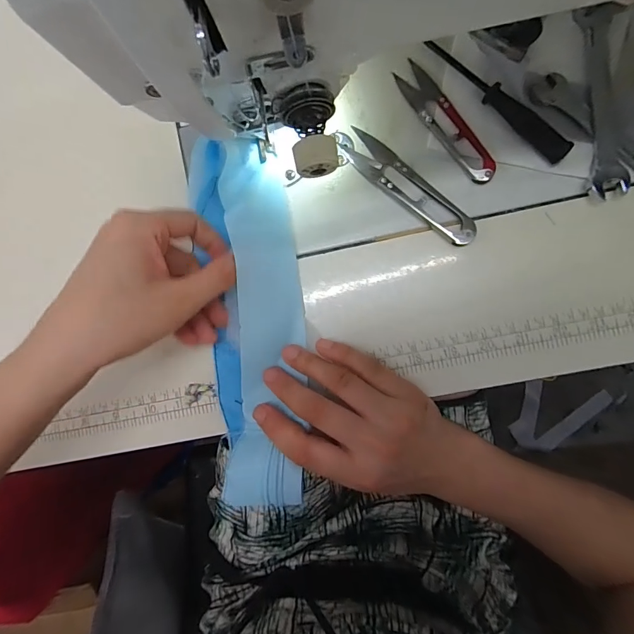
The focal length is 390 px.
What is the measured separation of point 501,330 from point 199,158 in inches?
9.58

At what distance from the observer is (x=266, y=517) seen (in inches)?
16.08

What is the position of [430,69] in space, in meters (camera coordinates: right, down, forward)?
(0.082, -0.178, 0.281)

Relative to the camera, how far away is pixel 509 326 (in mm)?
282

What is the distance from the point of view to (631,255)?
272mm

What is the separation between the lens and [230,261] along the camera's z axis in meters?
0.26

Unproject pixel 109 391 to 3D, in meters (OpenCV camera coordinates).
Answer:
(-0.163, 0.058, 0.305)

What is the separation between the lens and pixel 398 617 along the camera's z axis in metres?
0.36

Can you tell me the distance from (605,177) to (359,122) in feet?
0.57

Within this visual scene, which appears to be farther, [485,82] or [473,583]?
[473,583]

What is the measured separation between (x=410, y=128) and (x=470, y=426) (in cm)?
31.8

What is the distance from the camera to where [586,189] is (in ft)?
0.89

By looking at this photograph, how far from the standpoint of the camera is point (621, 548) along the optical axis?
0.931 feet

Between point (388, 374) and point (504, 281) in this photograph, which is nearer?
point (388, 374)

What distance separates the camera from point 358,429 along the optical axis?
244mm

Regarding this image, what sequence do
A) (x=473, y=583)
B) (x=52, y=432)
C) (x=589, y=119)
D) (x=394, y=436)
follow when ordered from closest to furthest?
(x=394, y=436) → (x=589, y=119) → (x=52, y=432) → (x=473, y=583)

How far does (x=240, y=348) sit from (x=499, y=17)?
0.726 ft

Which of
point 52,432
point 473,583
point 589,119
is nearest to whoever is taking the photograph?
point 589,119

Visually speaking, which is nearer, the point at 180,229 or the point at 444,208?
the point at 180,229

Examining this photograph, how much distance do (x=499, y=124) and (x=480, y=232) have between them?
3.01 inches

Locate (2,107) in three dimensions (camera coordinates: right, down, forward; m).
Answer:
(-0.273, -0.182, 0.339)

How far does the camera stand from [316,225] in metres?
0.29

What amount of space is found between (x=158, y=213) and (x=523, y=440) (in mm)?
1007
